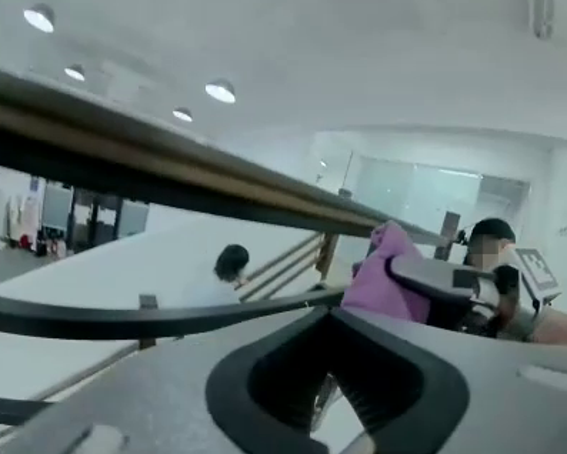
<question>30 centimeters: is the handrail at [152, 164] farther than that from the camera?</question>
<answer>No</answer>
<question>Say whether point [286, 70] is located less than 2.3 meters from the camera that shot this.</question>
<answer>No</answer>
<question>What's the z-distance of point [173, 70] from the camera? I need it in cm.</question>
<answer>438 centimeters</answer>
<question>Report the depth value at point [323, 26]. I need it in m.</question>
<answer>2.32 meters</answer>
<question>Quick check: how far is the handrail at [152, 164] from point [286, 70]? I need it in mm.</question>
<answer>4594 millimeters</answer>
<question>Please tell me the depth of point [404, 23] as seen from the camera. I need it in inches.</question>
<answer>68 inches</answer>
